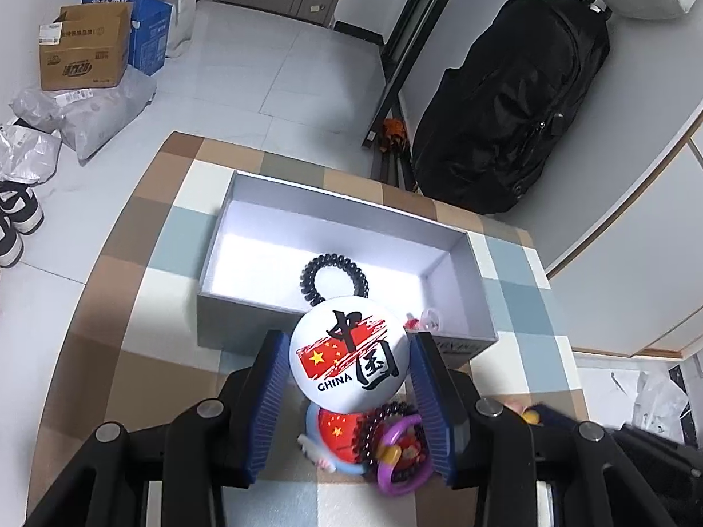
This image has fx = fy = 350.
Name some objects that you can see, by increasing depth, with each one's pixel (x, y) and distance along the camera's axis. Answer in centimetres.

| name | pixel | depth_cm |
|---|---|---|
| purple hair tie | [385, 471] | 16.5 |
| black coiled hair tie | [364, 443] | 18.0 |
| round red badge | [337, 431] | 18.8 |
| black coiled hair tie | [309, 290] | 24.8 |
| white box | [267, 230] | 25.3 |
| clear plastic bag | [86, 119] | 66.7 |

